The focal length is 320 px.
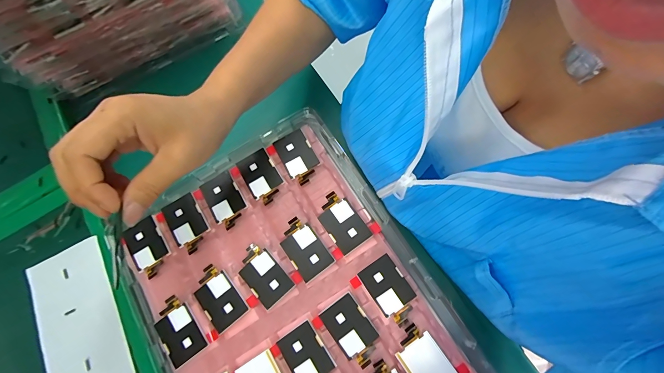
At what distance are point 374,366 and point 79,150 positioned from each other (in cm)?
26.9

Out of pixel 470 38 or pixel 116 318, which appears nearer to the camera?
pixel 470 38

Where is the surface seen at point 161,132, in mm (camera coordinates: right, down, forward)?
(-117, -37, 223)

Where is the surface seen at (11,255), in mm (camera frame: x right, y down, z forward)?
(-342, 73, 347)

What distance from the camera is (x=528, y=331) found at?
21.3 centimetres

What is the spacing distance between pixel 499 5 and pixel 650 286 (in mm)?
149

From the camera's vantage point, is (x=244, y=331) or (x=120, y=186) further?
(x=244, y=331)

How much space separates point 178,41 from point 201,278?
302mm

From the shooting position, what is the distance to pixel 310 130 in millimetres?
356

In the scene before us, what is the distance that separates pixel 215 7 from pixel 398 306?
393 millimetres

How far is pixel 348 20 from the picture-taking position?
1.062ft

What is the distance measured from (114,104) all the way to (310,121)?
0.201m

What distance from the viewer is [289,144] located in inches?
13.56

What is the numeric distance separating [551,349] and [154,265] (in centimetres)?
32.7

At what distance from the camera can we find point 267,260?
0.313m

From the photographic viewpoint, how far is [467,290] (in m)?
0.287

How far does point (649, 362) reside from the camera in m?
0.134

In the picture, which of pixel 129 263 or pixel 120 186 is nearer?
pixel 120 186

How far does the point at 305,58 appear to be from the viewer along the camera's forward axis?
1.141ft

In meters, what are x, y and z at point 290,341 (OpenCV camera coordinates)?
(-0.037, 0.138, 0.289)

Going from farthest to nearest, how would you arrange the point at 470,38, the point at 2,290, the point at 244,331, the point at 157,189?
the point at 2,290 → the point at 244,331 → the point at 157,189 → the point at 470,38

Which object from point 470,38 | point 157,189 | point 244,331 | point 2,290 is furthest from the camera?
point 2,290

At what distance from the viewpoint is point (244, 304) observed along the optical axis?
302mm
